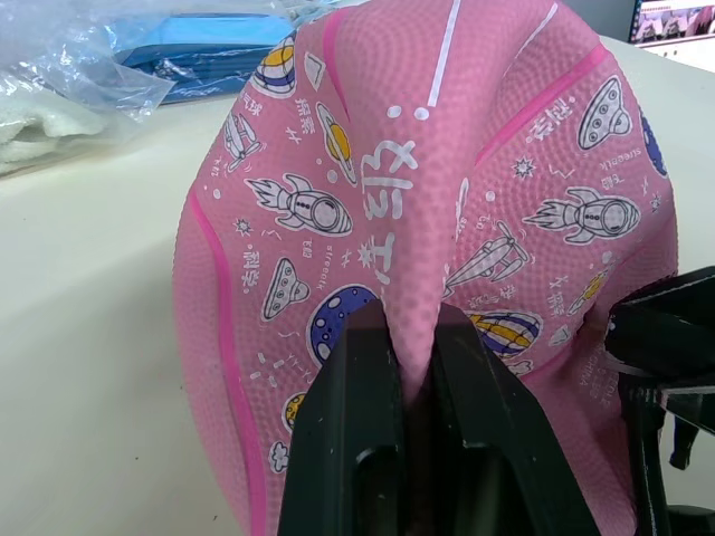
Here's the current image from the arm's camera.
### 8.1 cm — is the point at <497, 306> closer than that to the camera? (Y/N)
N

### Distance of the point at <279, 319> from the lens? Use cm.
12.4

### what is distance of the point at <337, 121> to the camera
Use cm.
10.6

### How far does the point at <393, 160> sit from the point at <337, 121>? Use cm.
4.0

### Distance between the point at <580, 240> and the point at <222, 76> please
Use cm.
40.9

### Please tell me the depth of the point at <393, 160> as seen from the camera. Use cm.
7.2

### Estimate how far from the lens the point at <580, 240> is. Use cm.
11.2

